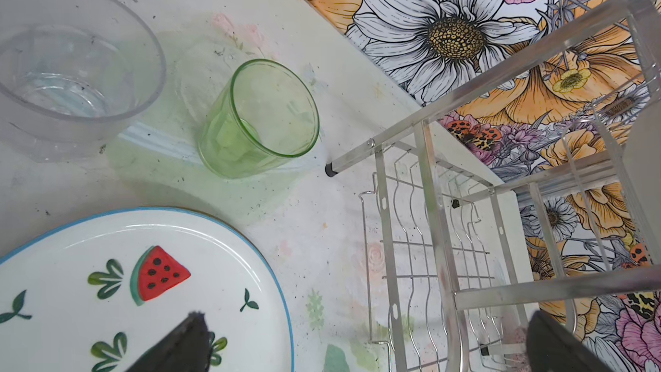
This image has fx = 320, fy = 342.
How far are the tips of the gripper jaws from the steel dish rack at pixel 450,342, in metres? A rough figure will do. 0.18 metres.
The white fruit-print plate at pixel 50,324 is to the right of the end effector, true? No.
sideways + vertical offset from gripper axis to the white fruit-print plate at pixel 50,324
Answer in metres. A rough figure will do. Left 0.18 metres and down 0.08 metres.
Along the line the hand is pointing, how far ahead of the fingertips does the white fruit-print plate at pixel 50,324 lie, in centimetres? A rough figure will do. 6 centimetres.
